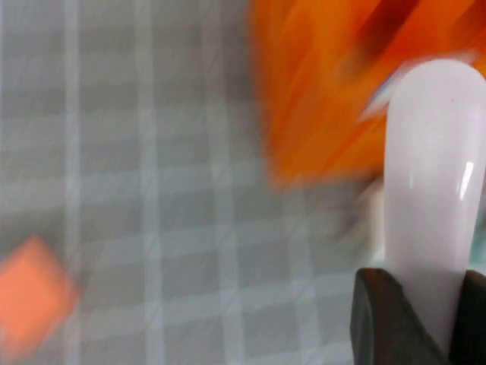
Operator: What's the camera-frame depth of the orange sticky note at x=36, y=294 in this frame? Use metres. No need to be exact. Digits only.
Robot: 0.27
